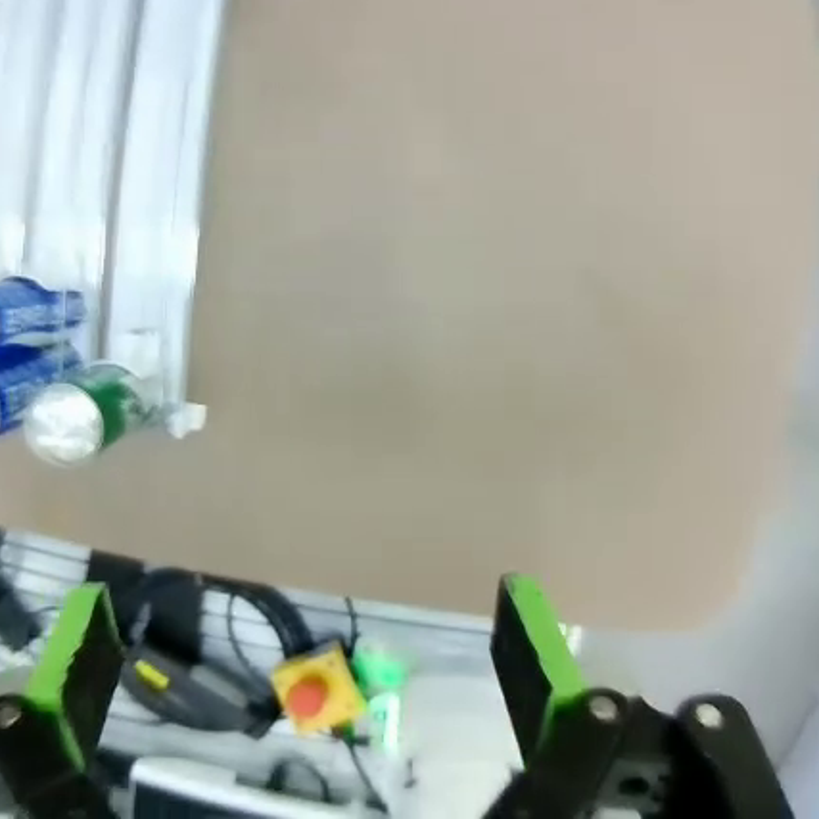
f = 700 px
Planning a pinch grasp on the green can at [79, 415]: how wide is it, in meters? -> I'd put it at 0.047 meters.
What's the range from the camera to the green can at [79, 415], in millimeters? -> It's roughly 395 millimeters from the lens.
